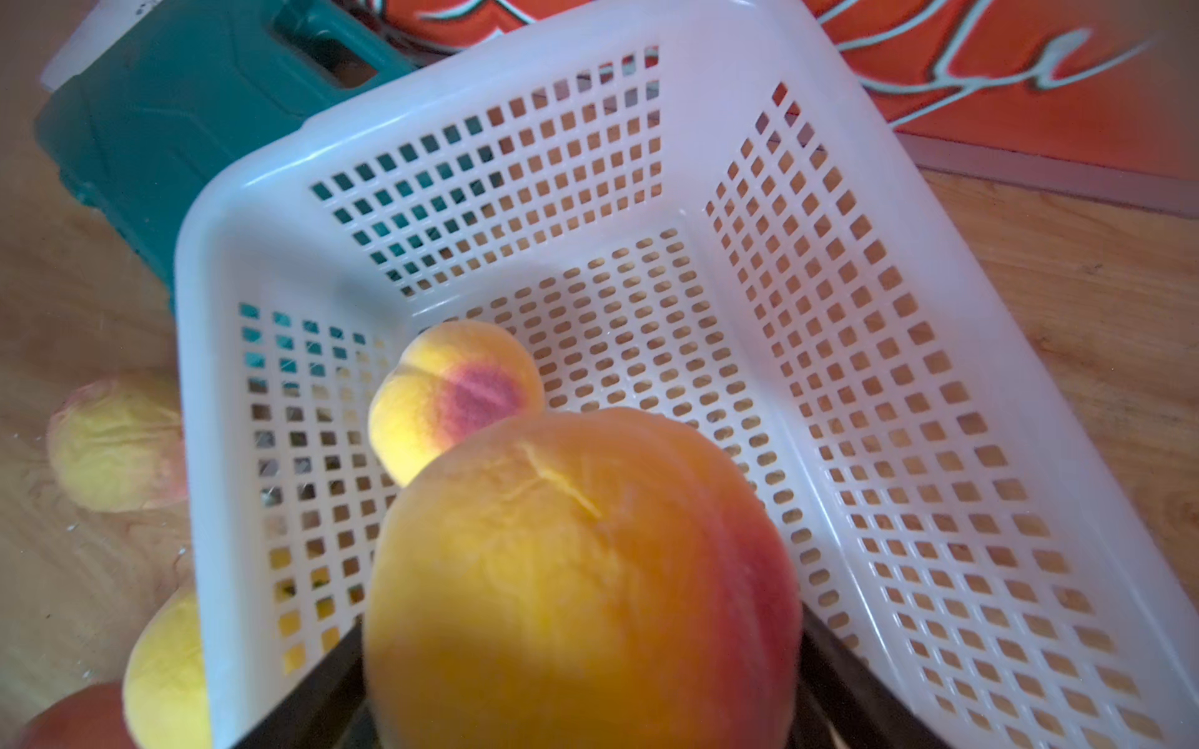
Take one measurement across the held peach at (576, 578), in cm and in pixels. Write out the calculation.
Real size ≈ 7.8 cm
Endpoints: (372, 578), (796, 578)
Size in the image = 796 − 372 = 424 px
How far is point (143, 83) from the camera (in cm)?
26.7
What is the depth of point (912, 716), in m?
0.062
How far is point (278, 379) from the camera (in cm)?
18.9
